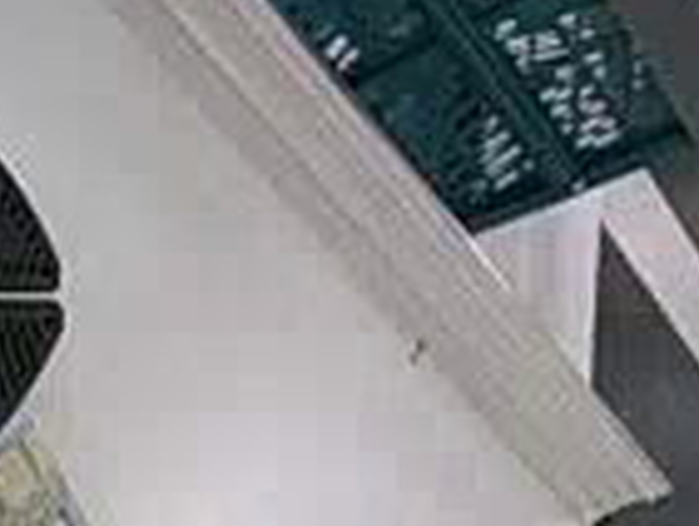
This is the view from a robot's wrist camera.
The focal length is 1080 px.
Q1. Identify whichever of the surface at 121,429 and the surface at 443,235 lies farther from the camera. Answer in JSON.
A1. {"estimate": "surface at 443,235"}

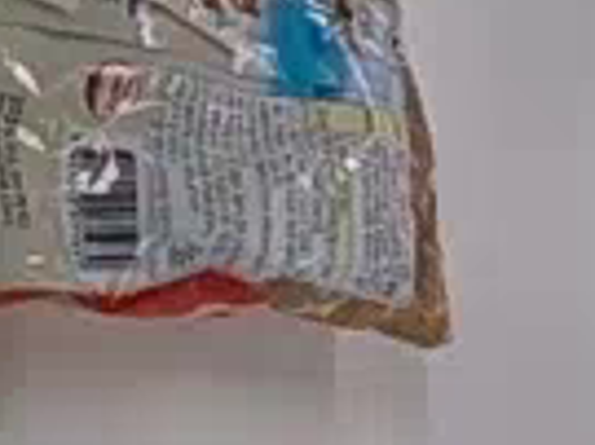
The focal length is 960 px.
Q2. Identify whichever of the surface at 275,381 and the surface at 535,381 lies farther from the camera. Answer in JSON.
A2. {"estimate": "surface at 535,381"}

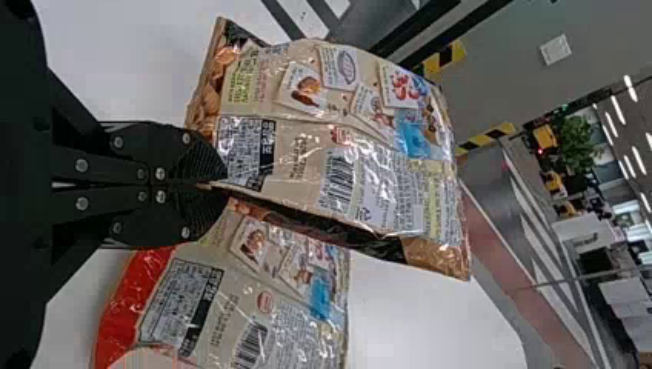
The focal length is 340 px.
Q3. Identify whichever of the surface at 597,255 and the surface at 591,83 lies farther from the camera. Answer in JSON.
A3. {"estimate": "surface at 597,255"}

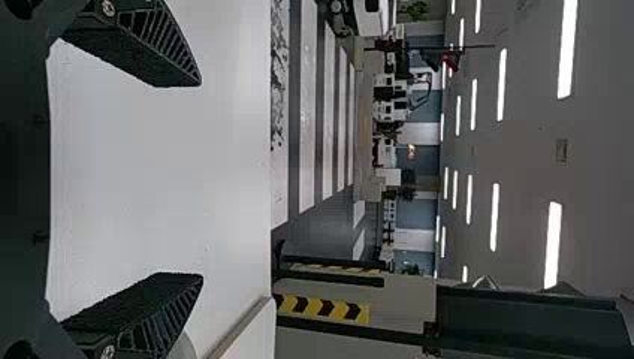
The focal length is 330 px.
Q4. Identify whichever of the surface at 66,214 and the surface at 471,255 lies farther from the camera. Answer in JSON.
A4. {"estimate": "surface at 471,255"}

